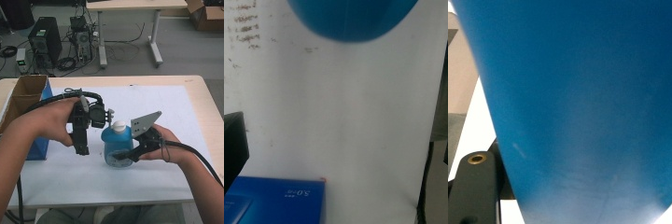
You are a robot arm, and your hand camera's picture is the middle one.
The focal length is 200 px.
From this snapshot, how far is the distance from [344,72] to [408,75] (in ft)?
0.257

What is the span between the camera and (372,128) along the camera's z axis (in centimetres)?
27.8

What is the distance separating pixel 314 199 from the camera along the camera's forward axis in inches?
10.72

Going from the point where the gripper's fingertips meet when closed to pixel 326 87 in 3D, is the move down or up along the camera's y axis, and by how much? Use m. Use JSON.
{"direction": "up", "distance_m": 0.039}

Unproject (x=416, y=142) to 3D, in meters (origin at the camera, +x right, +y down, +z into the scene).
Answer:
(0.110, 0.042, 0.283)

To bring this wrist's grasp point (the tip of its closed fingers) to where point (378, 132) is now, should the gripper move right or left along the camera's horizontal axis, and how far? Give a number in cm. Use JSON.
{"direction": "right", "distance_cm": 5.4}

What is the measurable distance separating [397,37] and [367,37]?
0.035 metres

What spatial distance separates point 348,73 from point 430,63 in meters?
0.099

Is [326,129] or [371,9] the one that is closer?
[371,9]

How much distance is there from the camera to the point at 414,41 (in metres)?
0.242

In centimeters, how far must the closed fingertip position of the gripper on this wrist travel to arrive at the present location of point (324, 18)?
17.0

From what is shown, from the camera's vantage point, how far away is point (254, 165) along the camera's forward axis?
0.303 meters

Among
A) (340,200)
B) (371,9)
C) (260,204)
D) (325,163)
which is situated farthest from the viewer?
(340,200)

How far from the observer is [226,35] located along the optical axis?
24.4 centimetres

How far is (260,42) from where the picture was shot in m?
0.246

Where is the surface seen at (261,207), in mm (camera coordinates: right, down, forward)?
(-96, 124, 256)

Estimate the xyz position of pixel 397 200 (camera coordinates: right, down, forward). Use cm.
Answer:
(9.4, 13.6, 31.5)

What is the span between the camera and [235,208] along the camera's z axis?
0.251 metres

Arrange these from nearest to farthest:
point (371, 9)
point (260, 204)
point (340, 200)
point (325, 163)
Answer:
point (371, 9) → point (260, 204) → point (325, 163) → point (340, 200)

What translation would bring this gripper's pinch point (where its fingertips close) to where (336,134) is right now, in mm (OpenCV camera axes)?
(-4, 24, 169)

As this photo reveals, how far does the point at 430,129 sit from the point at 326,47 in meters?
0.175

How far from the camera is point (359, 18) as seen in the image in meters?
0.235

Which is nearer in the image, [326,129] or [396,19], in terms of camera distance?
[396,19]

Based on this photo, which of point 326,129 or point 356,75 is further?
point 326,129

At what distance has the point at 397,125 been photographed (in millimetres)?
276

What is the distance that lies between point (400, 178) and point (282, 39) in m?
0.253
